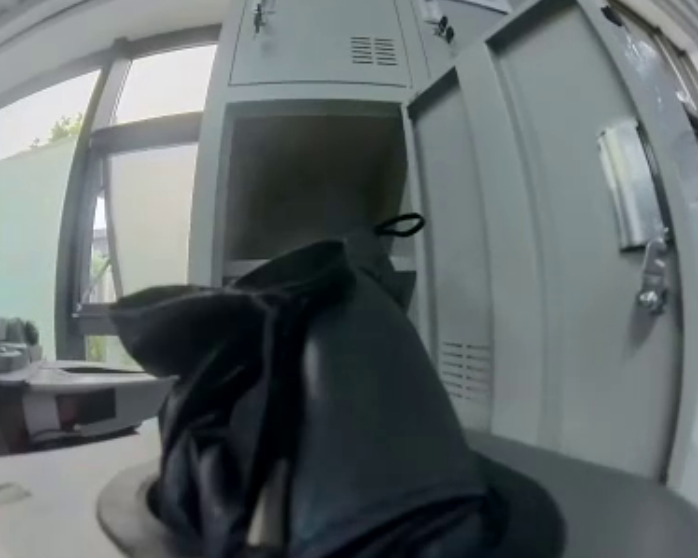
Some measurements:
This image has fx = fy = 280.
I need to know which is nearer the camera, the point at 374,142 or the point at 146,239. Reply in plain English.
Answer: The nearer to the camera, of the point at 374,142 and the point at 146,239, is the point at 374,142.
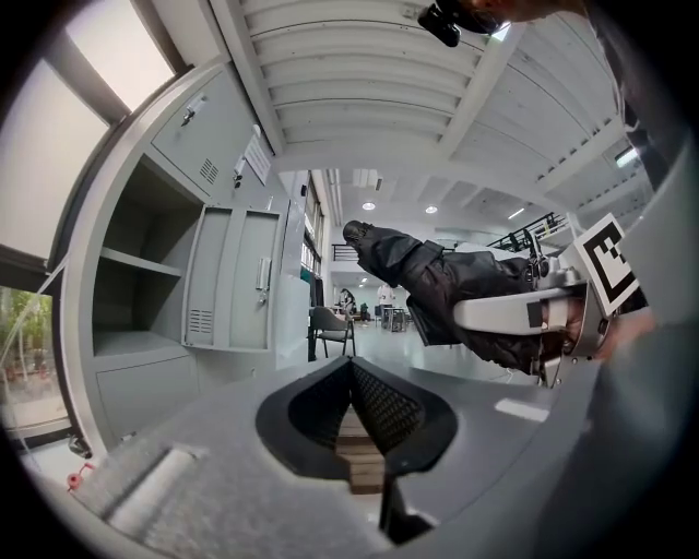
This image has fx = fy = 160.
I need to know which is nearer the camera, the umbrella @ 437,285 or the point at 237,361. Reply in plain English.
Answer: The nearer to the camera, of the umbrella @ 437,285 and the point at 237,361, is the umbrella @ 437,285.
